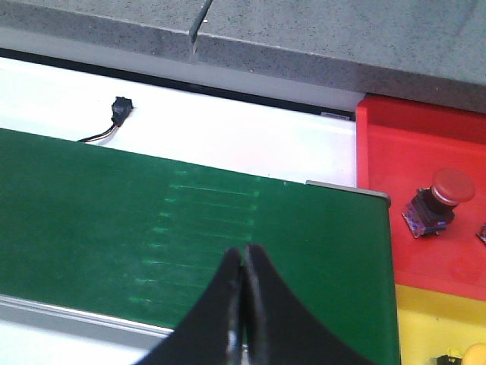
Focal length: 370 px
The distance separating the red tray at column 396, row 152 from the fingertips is 40.5 centimeters.
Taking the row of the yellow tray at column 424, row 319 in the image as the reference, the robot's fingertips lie above it.
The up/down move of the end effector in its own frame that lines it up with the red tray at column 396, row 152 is 6.9 centimeters down.
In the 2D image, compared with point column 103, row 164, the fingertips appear lower.
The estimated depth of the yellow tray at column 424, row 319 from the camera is 34.3 centimeters.
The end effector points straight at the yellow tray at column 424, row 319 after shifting 16.6 centimeters right and 17.4 centimeters down.
